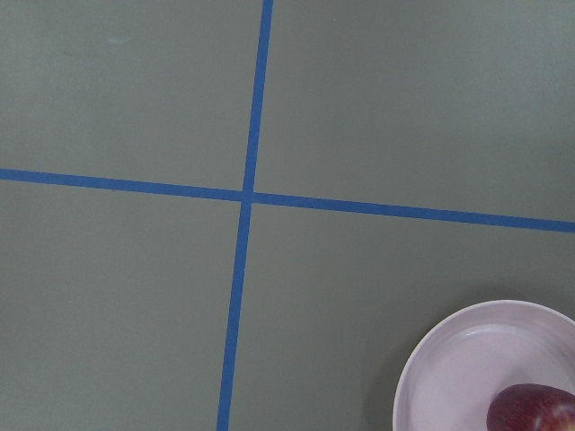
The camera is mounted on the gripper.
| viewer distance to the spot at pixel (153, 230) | 15.0 in |
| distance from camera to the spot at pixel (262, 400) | 14.2 in |
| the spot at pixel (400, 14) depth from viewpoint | 16.3 in |
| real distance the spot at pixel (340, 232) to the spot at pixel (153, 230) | 6.8 in |
